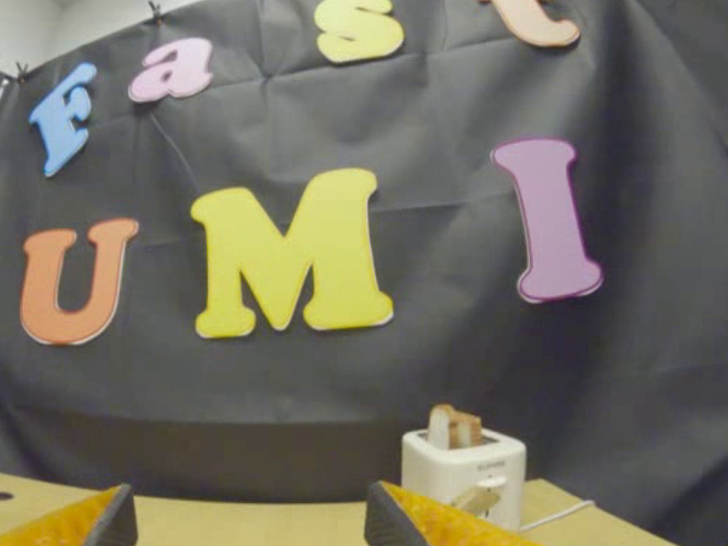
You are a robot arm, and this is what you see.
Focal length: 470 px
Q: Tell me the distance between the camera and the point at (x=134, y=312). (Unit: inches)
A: 32.8
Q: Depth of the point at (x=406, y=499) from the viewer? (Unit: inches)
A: 5.2
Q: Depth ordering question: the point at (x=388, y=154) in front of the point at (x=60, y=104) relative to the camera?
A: Yes
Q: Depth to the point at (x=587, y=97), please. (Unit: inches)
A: 31.2
